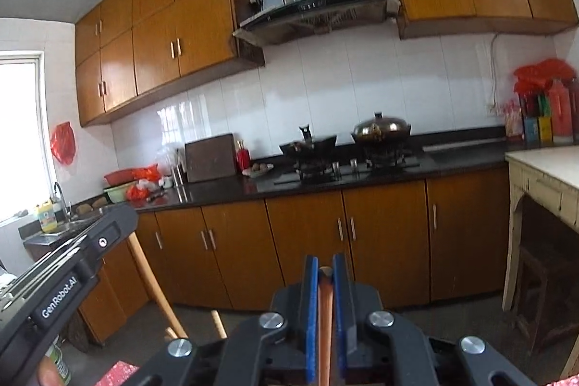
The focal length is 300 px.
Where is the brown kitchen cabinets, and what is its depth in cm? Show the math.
Position in the image: (306, 242)
Edge pixels: (275, 243), (338, 233)
Size in the image = √((338 − 275)² + (243 − 233)²) = 64 px
Physical size ≈ 31.4 cm
Depth = focal length × physical size / size in the image = 300 × 31.4 / 64 = 147.2 cm
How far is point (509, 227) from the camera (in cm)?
114.0
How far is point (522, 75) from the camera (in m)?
1.395
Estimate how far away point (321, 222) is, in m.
1.347
